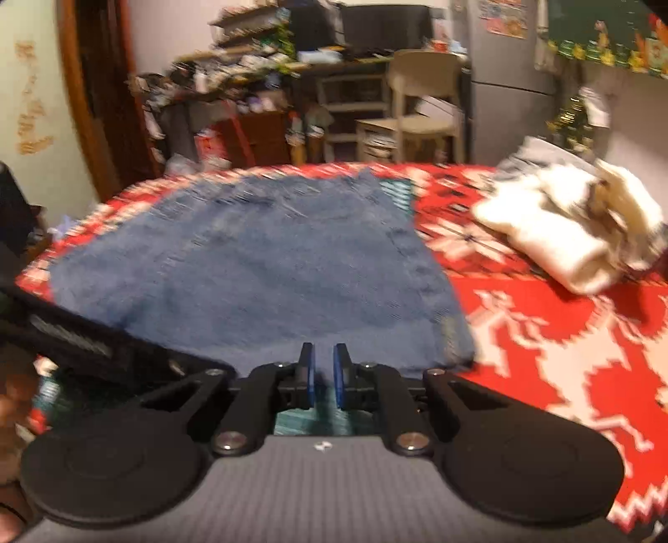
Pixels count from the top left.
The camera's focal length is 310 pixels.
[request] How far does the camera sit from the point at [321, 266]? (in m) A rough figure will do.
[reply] 0.26 meters, roughly.
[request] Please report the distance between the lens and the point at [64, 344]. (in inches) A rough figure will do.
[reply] Its depth is about 3 inches.
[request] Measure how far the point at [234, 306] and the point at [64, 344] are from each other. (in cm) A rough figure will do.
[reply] Looks like 15 centimeters.
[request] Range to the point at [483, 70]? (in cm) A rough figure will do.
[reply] Approximately 117 centimeters.
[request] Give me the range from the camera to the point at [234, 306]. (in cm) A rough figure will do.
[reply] The camera is 23 centimeters from the point at [234, 306].
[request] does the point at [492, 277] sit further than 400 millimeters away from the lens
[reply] no
